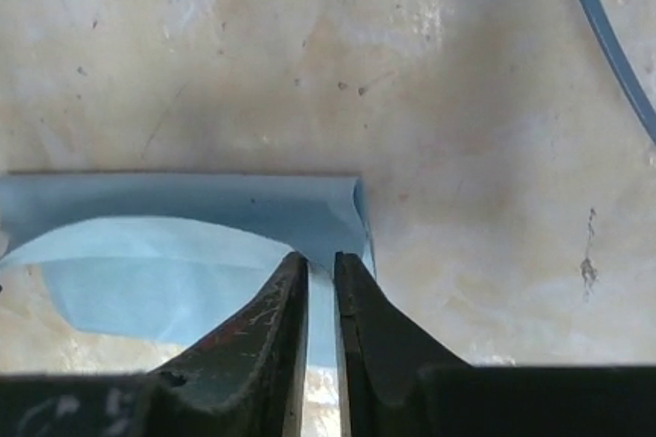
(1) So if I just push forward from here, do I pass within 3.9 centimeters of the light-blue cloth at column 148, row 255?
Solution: No
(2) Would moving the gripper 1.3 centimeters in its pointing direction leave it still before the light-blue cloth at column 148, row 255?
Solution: Yes
